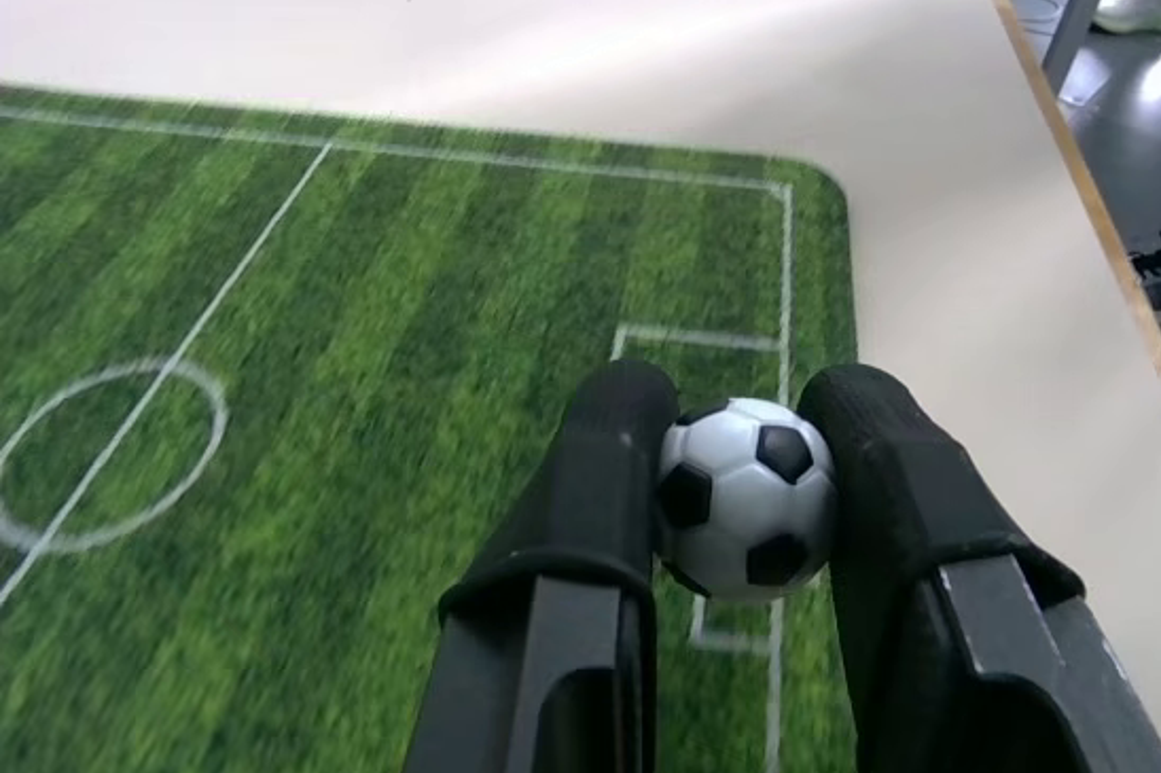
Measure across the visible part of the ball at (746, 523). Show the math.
Real size ~ 2.1 cm
Opposite edges: (746, 399), (746, 602)
Apparent size = 602 - 399 = 203 px
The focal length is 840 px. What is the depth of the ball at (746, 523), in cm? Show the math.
Distance from the camera = focal length * real size / apparent size = 840 * 2.1 / 203 = 8.7 cm
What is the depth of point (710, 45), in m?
0.241
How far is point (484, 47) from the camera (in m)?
0.242
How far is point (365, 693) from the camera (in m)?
0.111
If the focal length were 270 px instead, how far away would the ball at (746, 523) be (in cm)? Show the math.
Distance from the camera = focal length * real size / apparent size = 270 * 2.1 / 203 = 2.8 cm
